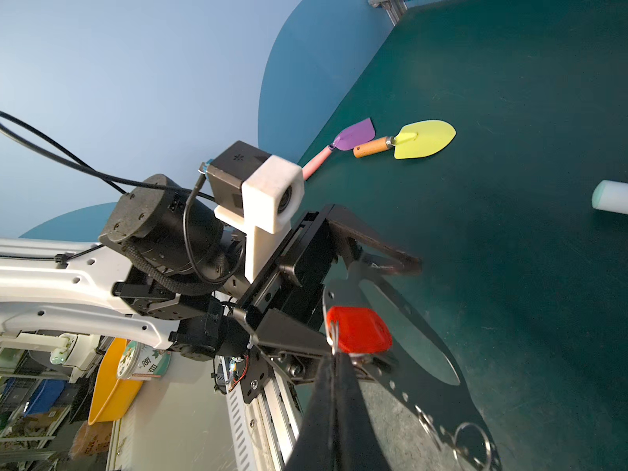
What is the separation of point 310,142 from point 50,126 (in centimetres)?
53.2

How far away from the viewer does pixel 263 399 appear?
45.8 centimetres

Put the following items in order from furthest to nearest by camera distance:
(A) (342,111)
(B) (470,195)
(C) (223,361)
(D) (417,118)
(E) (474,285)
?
1. (A) (342,111)
2. (C) (223,361)
3. (D) (417,118)
4. (B) (470,195)
5. (E) (474,285)

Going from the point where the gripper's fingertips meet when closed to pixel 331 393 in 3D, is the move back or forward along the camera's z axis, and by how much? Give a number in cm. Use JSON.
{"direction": "back", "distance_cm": 2.2}

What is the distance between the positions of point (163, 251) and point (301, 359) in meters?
0.127

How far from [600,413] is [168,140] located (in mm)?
762

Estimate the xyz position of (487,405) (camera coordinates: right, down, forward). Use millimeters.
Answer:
(166, 151, 253)

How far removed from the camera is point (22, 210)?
58.4 cm

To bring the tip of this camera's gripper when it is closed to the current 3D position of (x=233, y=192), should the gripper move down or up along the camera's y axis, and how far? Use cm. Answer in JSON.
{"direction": "up", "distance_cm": 6.8}

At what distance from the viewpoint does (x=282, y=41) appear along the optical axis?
59.1 centimetres

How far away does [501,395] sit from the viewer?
0.811ft

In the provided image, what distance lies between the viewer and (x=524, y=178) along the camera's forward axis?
0.297 meters

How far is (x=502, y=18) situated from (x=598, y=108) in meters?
0.257

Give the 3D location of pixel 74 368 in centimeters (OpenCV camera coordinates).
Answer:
(-97.0, 50.2, 119.3)

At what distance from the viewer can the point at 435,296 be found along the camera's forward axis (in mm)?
321

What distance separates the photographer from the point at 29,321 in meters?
0.331

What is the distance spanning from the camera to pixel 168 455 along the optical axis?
0.578 metres

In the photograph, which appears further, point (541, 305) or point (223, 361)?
point (223, 361)

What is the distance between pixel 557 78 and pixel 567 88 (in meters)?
0.022

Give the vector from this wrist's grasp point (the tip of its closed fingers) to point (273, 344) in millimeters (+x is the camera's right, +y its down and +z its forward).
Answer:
(-30, 19, 73)

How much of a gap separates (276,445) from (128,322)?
0.264m

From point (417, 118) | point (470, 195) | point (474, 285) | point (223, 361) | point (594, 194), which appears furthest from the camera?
point (223, 361)

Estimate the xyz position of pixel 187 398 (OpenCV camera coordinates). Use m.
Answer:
(-0.270, 0.324, 0.616)

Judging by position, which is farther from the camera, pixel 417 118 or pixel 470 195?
pixel 417 118

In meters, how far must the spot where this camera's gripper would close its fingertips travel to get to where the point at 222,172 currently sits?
0.116

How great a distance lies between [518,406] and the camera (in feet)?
0.775

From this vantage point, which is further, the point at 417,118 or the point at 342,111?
the point at 342,111
